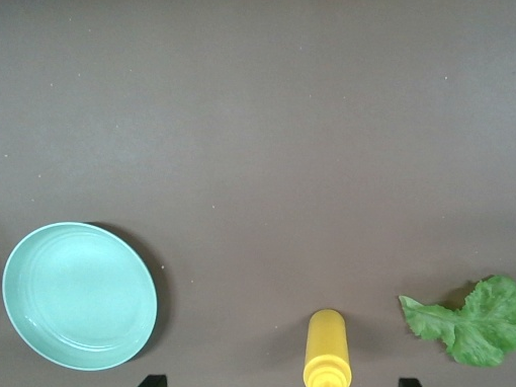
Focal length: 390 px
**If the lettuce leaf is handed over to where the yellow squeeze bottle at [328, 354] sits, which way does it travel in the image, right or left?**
Left

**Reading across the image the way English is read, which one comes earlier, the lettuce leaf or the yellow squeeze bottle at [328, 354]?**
The yellow squeeze bottle

